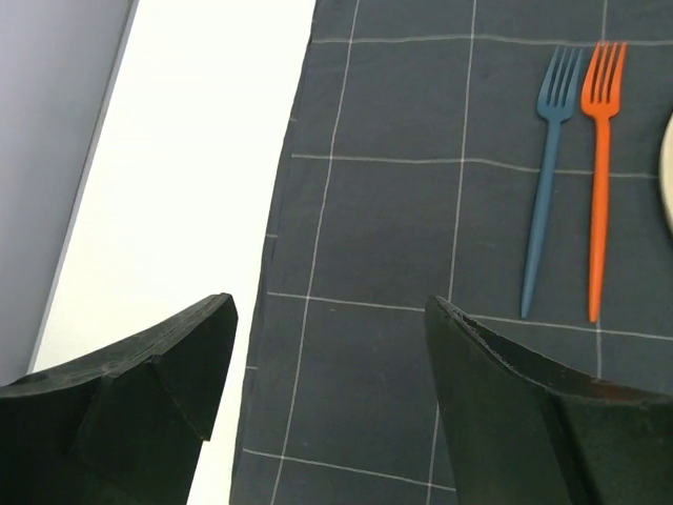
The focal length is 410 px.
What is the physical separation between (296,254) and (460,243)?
0.11 meters

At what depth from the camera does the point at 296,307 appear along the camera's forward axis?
0.27m

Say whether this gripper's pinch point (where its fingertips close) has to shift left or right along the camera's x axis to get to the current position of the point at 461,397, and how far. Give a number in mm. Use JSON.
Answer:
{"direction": "right", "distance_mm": 33}

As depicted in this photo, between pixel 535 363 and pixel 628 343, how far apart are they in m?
0.19

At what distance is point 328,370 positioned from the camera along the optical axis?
253 millimetres

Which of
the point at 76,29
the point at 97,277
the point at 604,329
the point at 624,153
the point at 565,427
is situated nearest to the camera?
the point at 565,427

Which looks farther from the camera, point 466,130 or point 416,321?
point 466,130

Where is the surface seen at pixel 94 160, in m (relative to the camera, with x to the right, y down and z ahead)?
(-0.198, -0.077, 0.327)

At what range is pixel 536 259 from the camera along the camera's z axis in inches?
9.74

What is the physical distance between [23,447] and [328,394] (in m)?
0.20

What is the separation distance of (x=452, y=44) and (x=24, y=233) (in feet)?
1.19

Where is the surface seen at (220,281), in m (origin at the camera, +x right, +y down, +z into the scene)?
(-0.083, 0.017, 0.281)

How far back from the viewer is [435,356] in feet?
0.41

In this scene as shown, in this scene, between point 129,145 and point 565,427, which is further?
point 129,145

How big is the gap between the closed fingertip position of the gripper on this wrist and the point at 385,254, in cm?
12.0

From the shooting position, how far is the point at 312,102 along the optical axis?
0.30 meters

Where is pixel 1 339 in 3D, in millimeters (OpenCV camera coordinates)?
(-263, 64, 316)

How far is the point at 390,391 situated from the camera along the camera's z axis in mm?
243

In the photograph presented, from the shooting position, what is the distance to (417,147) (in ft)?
0.91

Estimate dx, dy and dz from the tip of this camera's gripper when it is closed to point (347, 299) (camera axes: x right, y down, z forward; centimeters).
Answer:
(0.9, 1.1, 11.1)

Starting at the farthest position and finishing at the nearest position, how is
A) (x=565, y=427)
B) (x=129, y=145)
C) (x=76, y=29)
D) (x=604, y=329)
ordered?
(x=76, y=29)
(x=129, y=145)
(x=604, y=329)
(x=565, y=427)

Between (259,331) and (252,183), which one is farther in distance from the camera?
(252,183)

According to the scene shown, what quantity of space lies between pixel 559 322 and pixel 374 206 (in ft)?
0.43

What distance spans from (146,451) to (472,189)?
9.24 inches

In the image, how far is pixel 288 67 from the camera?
1.030ft

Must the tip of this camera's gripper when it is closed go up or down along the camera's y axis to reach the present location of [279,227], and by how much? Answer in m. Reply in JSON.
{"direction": "up", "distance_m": 0.036}

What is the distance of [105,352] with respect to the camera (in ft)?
0.29
